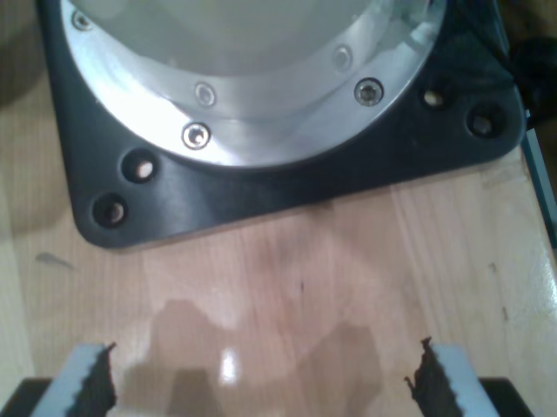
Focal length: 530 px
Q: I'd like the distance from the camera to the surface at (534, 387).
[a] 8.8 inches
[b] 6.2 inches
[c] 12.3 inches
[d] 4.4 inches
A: b
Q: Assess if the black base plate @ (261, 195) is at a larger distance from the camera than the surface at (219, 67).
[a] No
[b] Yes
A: b
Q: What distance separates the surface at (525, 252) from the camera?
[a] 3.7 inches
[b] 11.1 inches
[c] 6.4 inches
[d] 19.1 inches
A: c
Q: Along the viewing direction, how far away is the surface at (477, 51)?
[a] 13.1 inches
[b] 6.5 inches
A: b
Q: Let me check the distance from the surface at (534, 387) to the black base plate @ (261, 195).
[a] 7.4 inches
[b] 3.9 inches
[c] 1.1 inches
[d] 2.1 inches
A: b
